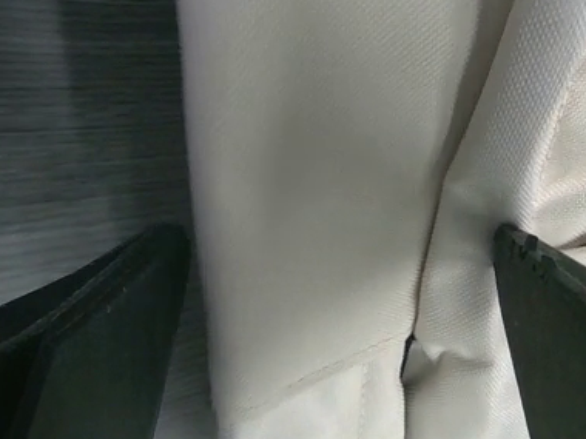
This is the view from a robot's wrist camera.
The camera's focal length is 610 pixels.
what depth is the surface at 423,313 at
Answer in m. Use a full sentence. The distance between the lens and the surface at 423,313 is 0.167 m.
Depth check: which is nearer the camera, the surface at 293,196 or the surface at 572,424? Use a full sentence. In this photo, of the surface at 293,196 and the surface at 572,424, the one closer to the camera is the surface at 572,424.
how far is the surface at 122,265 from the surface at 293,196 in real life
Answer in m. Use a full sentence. distance from the surface at 293,196 to the surface at 122,265 is roughly 0.042 m
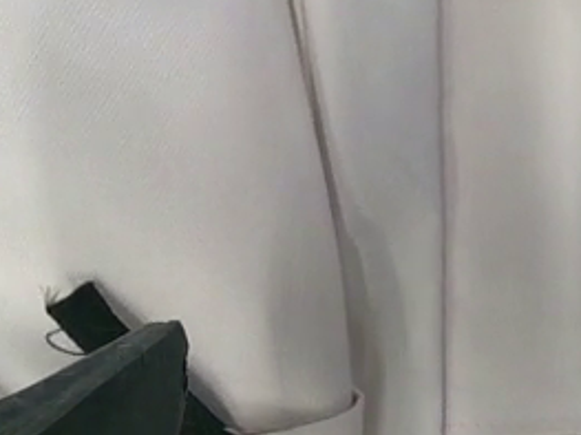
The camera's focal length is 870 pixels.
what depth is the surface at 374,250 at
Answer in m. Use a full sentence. The distance between the lens and the surface at 374,250 is 0.204 m.
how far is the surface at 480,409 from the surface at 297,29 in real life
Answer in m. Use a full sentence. distance from the surface at 297,29 to the surface at 480,409 is roughly 0.102 m
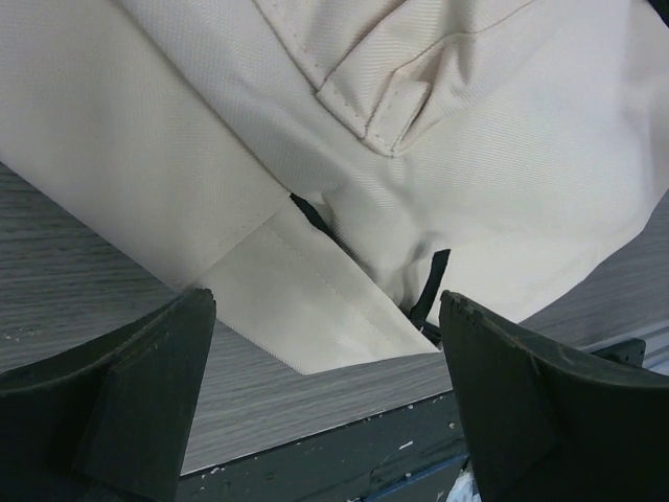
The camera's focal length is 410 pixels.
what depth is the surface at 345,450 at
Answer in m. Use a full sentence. The distance between the lens and the surface at 345,450 is 0.259 m.
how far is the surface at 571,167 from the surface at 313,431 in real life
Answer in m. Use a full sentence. distance from the surface at 313,431 to the surface at 571,167 is roughly 0.200 m
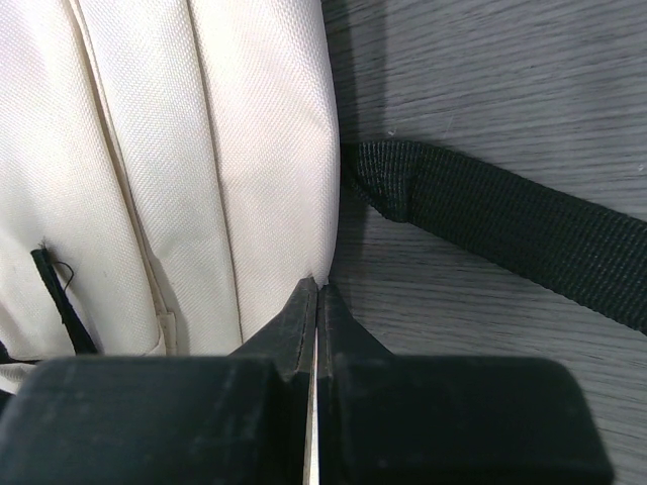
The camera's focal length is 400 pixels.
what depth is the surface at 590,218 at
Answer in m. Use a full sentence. The distance between the lens and the surface at 590,218 is 0.105 m.
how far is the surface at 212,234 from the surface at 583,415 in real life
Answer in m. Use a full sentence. distance from the surface at 583,415 to the surface at 212,234 is roughly 0.131 m
